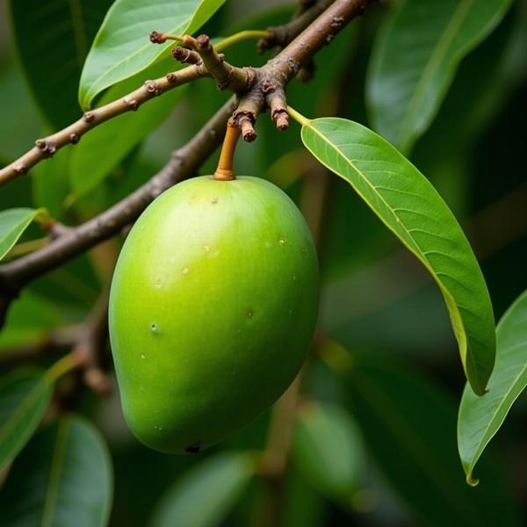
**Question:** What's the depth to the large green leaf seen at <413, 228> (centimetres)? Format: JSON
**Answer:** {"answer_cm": 53.5}

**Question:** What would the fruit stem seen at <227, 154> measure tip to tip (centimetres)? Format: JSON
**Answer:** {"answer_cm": 2.3}

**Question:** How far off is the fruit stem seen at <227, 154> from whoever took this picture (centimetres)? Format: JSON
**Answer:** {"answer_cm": 55.6}

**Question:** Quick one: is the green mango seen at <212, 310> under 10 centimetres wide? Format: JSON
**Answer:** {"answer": true}

